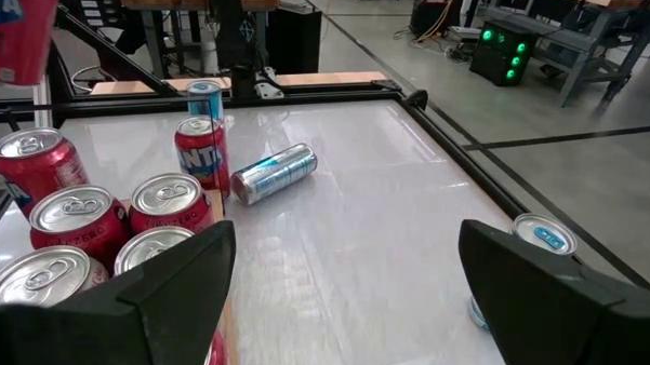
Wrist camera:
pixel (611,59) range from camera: 360.8 centimetres
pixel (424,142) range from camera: 71.5 centimetres
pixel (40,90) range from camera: 60.6 centimetres
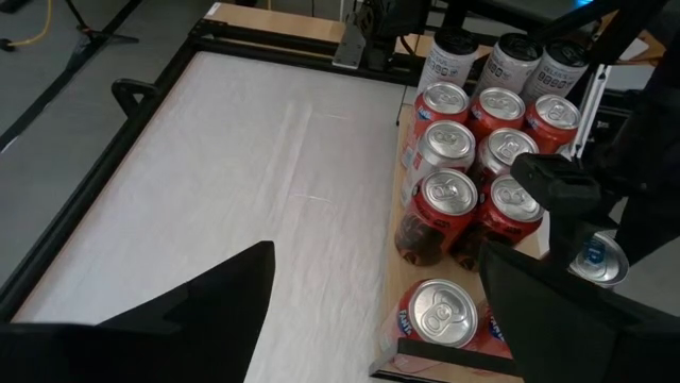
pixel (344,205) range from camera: 51.8 centimetres
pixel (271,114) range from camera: 61.0 centimetres
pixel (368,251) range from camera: 48.1 centimetres
